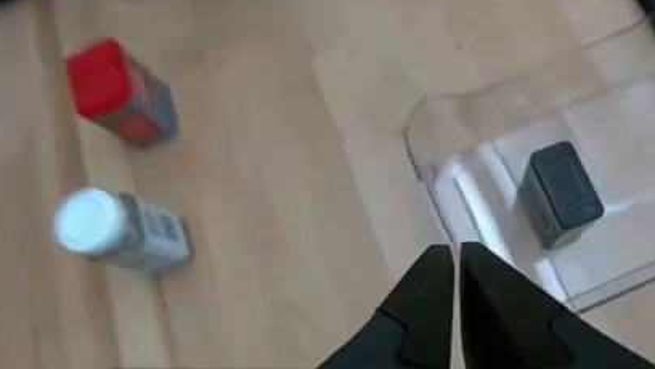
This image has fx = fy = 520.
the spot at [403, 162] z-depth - 0.45 meters
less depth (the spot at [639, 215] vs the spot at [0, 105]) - the spot at [639, 215]
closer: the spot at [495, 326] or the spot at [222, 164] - the spot at [495, 326]
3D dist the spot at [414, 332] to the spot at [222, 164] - 0.44 meters
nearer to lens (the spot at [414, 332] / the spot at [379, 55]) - the spot at [414, 332]
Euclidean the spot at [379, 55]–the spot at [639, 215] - 0.27 meters
